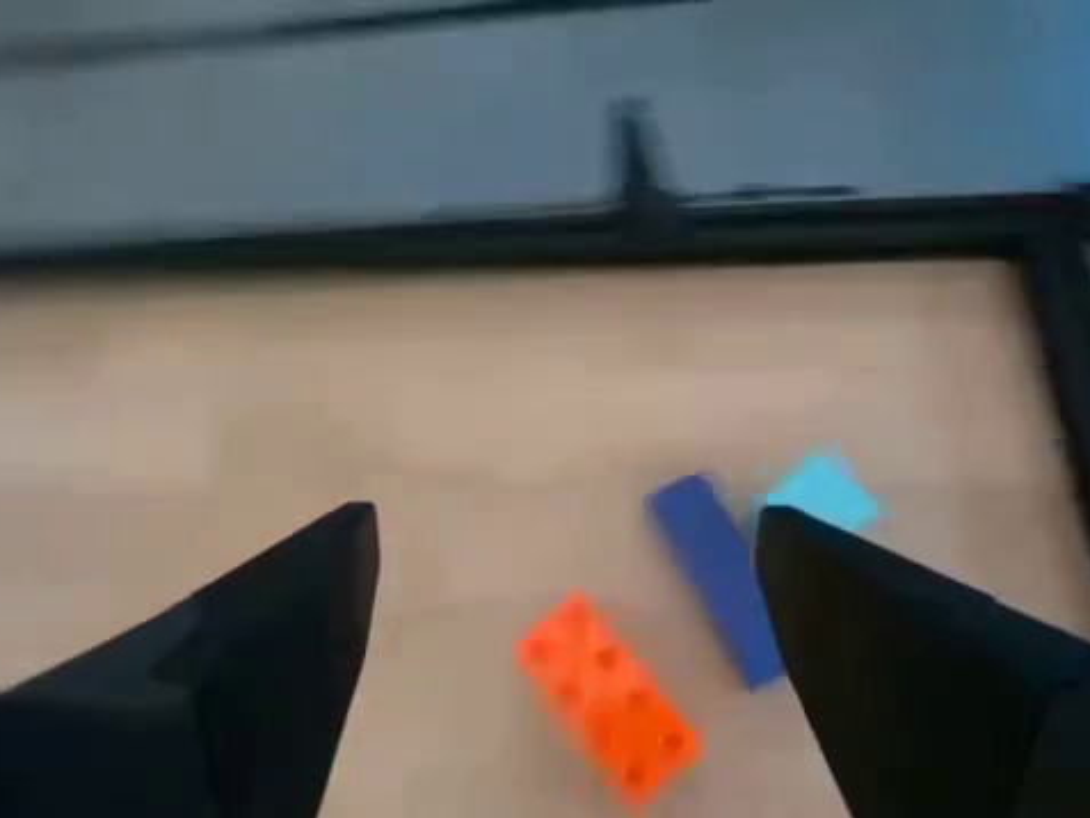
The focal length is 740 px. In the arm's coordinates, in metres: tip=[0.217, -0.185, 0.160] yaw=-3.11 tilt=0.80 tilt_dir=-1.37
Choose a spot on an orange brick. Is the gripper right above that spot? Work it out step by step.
Orange brick: pixel (613, 695)
Where the gripper would land: (621, 648)
Gap right in the image ≈ -0.003 m
Gap up in the image ≈ -0.015 m
Image right, in the arm's axes = (cos(yaw), sin(yaw)) = (cos(-3.11), sin(-3.11)) = (-1.000, -0.032)
Image up, in the arm's axes = (-sin(yaw), cos(yaw)) = (0.032, -1.000)
Move = gap right × image right + gap up × image up = -0.003 × (-1.000, -0.032) + (-0.015) × (0.032, -1.000) = (0.003, 0.015) m
New position = tip + move = (0.217, -0.185) + (0.003, 0.015) = (0.220, -0.170) m
Length of the move = √(0.003² + 0.015²) = 0.015 m
Lined up (within 0.02 m)? 0.015 < 0.02, so yes
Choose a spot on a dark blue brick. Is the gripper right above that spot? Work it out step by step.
Dark blue brick: pixel (718, 576)
Where the gripper would land: (621, 648)
Gap right in the image ≈ 0.035 m
Gap up in the image ≈ 0.024 m
Image right, in the arm's axes = (cos(yaw), sin(yaw)) = (cos(-3.11), sin(-3.11)) = (-1.000, -0.032)
Image up, in the arm's axes = (-sin(yaw), cos(yaw)) = (0.032, -1.000)
Move = gap right × image right + gap up × image up = 0.035 × (-1.000, -0.032) + 0.024 × (0.032, -1.000) = (-0.034, -0.025) m
New position = tip + move = (0.217, -0.185) + (-0.034, -0.025) = (0.183, -0.210) m
Length of the move = √((-0.034)² + (-0.025)²) = 0.042 m
Lined up (within 0.02 m)? 0.042 ≥ 0.02, so no
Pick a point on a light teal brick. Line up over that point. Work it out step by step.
Light teal brick: pixel (821, 490)
Where the gripper would land: (621, 648)
Gap right in the image ≈ 0.074 m
Gap up in the image ≈ 0.054 m
Image right, in the arm's axes = (cos(yaw), sin(yaw)) = (cos(-3.11), sin(-3.11)) = (-1.000, -0.032)
Image up, in the arm's axes = (-sin(yaw), cos(yaw)) = (0.032, -1.000)
Move = gap right × image right + gap up × image up = 0.074 × (-1.000, -0.032) + 0.054 × (0.032, -1.000) = (-0.072, -0.056) m
New position = tip + move = (0.217, -0.185) + (-0.072, -0.056) = (0.145, -0.241) m
Length of the move = √((-0.072)² + (-0.056)²) = 0.091 m
Lined up before moving (within 0.02 m)? 0.091 ≥ 0.02, so no
